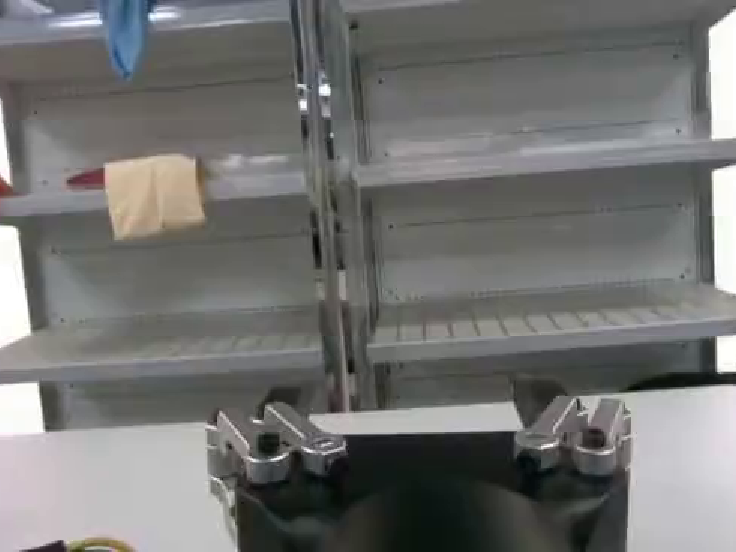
How far off is the point at (23,186) from whoever took this picture (m)?

1.47 meters

How far away does the point at (171,378) sit from the point where this was shot (m)?

1.47 meters

What distance separates the point at (300,260) from the camera (m)?

1.42 meters

Camera distance of the point at (459,80) (m)?

1.33 meters

Is the point at (293,143) less than 1 meter from the camera? Write 1 for yes and 0 for no.

0

Give me the depth of the point at (69,33). Use m.

1.06 meters

